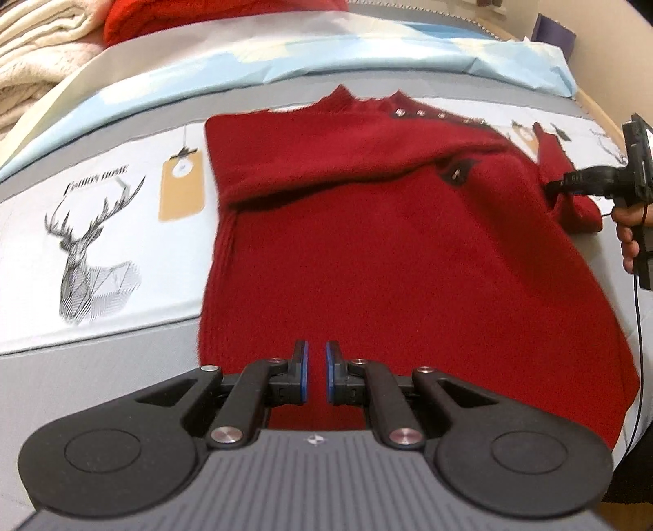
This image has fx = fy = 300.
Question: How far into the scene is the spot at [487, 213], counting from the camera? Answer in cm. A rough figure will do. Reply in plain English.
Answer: The camera sees the spot at [487, 213] at a depth of 32 centimetres.

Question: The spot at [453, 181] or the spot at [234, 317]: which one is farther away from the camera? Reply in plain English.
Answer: Of the spot at [453, 181] and the spot at [234, 317], the one with the larger depth is the spot at [453, 181].

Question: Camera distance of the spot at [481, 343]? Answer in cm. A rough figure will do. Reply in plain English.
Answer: The depth of the spot at [481, 343] is 26 centimetres.

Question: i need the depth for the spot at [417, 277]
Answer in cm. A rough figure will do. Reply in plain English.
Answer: The spot at [417, 277] appears at a camera distance of 29 centimetres.

